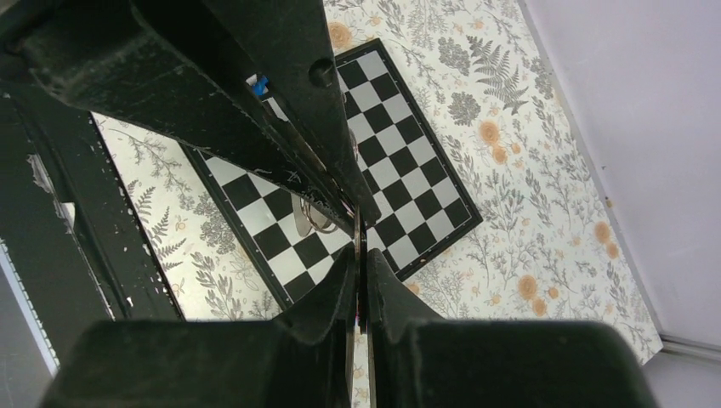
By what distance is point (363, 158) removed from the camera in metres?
0.506

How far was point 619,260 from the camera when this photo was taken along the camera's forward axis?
2.217 ft

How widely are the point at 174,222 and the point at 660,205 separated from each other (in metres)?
0.760

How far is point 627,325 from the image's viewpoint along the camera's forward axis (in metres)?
0.662

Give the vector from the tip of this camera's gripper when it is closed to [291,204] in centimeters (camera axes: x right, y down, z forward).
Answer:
(-9.1, -2.3, 31.7)

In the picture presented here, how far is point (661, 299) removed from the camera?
0.688m

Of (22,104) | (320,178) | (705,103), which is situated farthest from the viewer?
(705,103)

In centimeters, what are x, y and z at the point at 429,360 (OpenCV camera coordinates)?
(0.6, 1.3, 3.2)

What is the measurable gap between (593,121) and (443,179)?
1.145 ft

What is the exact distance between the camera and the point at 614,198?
69.3 cm

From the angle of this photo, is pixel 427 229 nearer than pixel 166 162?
No

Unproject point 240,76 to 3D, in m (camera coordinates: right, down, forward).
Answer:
(-0.031, -0.033, 0.092)

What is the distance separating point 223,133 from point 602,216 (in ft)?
2.466

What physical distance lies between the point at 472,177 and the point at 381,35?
10.34 inches

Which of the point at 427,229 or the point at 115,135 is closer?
the point at 115,135

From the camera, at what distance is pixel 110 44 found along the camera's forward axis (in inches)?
2.37

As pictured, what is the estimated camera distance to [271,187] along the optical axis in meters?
0.461

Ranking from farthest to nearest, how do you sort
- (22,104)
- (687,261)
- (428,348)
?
1. (687,261)
2. (22,104)
3. (428,348)

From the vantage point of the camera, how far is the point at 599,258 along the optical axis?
2.166 feet

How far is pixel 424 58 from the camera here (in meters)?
0.585

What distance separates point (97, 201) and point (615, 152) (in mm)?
800

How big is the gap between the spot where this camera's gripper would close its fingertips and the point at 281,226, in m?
0.326

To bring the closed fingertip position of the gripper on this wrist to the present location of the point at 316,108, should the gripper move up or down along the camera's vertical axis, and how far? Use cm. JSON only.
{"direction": "up", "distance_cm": 4.7}

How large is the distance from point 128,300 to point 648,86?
78.7 cm

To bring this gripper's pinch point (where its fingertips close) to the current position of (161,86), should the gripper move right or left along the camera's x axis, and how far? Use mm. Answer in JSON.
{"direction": "left", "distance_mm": 39}

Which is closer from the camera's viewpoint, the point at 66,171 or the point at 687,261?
the point at 66,171

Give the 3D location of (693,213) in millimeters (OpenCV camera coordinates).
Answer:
(532, 9, 587)
